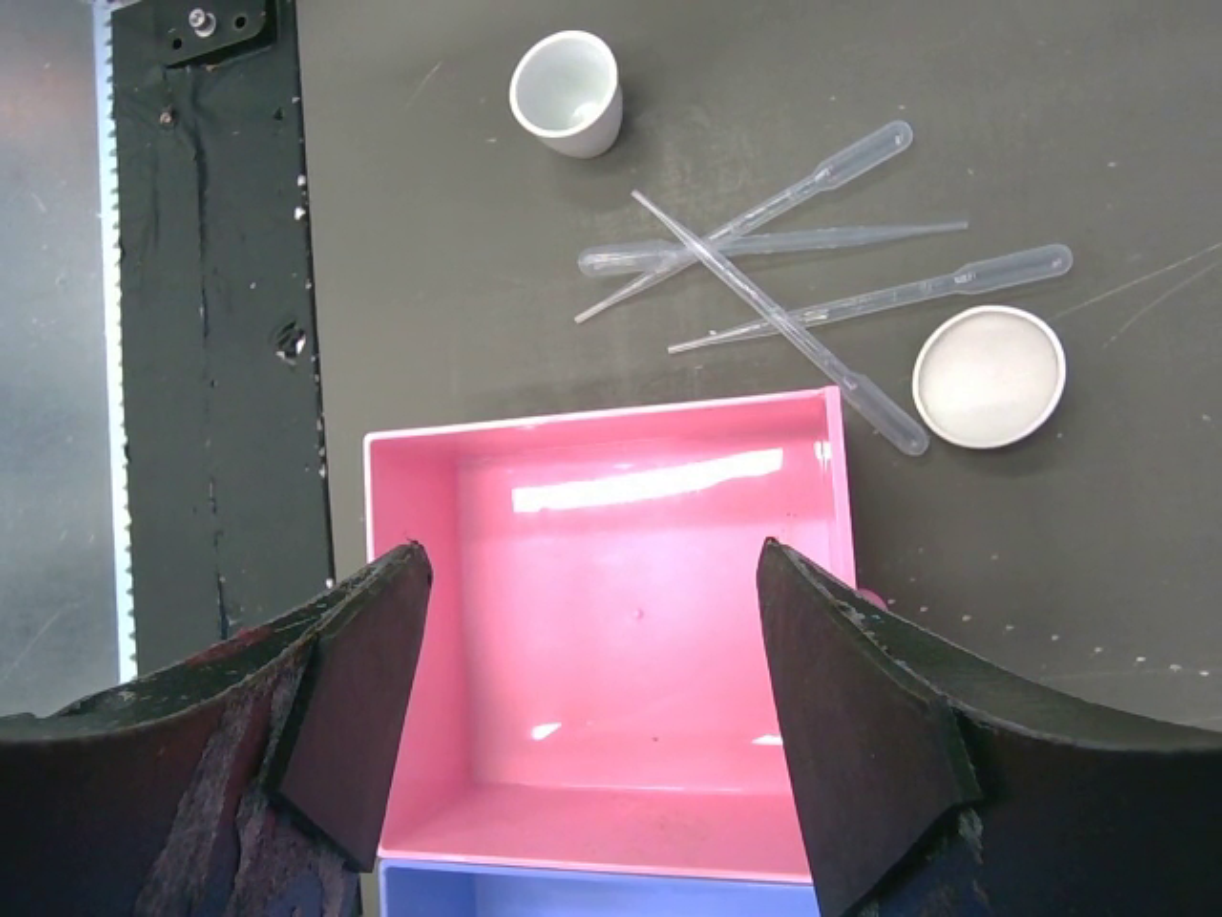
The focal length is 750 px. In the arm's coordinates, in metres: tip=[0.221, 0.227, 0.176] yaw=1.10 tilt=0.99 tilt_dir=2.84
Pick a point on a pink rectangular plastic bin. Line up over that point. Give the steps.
Pink rectangular plastic bin: pixel (592, 726)
Spot straight below the gripper: (693, 552)
Offset right in the picture ≈ -0.043 m
Offset up in the picture ≈ -0.072 m
Picture right, in the arm's axes = (cos(yaw), sin(yaw)) = (cos(1.10), sin(1.10)) = (0.454, 0.891)
Picture up, in the arm's axes = (-sin(yaw), cos(yaw)) = (-0.891, 0.454)
Move = offset right × picture right + offset up × picture up = -0.043 × (0.454, 0.891) + (-0.072) × (-0.891, 0.454) = (0.045, -0.071) m
New position = tip + move = (0.221, 0.227) + (0.045, -0.071) = (0.266, 0.156) m
Distance to move = √(0.045² + (-0.071)²) = 0.084 m
Lined up before moving (within 0.02 m)? 0.084 ≥ 0.02, so no
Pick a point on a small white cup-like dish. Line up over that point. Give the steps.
Small white cup-like dish: pixel (566, 100)
Spot straight below the gripper: (693, 552)
Offset right in the picture ≈ -0.052 m
Offset up in the picture ≈ 0.195 m
Picture right, in the arm's axes = (cos(yaw), sin(yaw)) = (cos(1.10), sin(1.10)) = (0.454, 0.891)
Picture up, in the arm's axes = (-sin(yaw), cos(yaw)) = (-0.891, 0.454)
Move = offset right × picture right + offset up × picture up = -0.052 × (0.454, 0.891) + 0.195 × (-0.891, 0.454) = (-0.197, 0.042) m
New position = tip + move = (0.221, 0.227) + (-0.197, 0.042) = (0.024, 0.269) m
Distance to move = √((-0.197)² + 0.042²) = 0.201 m
Lined up before moving (within 0.02 m)? 0.201 ≥ 0.02, so no
